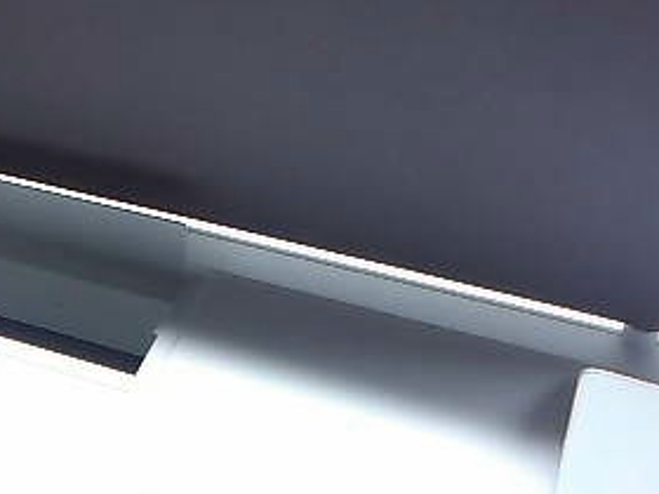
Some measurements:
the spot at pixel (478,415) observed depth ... 743 millimeters
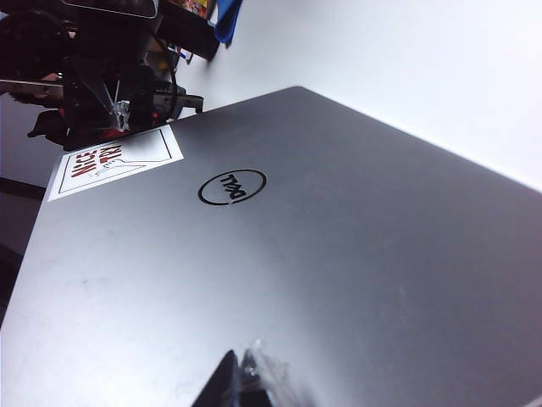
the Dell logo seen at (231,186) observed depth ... 235 millimeters
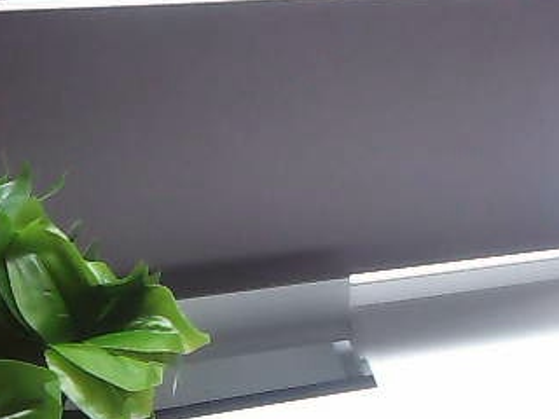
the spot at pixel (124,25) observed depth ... 620 millimeters
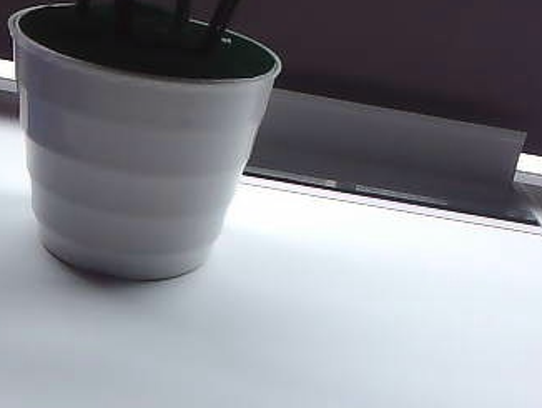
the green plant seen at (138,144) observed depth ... 390 millimeters
